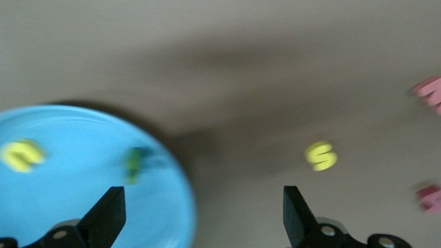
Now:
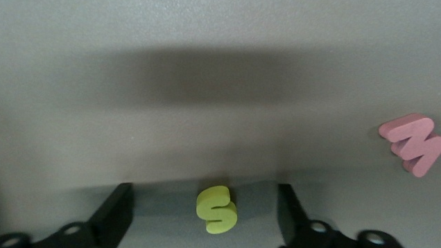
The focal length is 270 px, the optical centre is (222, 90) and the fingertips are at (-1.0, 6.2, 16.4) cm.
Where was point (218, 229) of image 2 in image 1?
[323, 167]
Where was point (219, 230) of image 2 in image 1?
[324, 167]
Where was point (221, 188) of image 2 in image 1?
[323, 142]
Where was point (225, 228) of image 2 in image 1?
[327, 166]
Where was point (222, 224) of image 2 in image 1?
[326, 163]
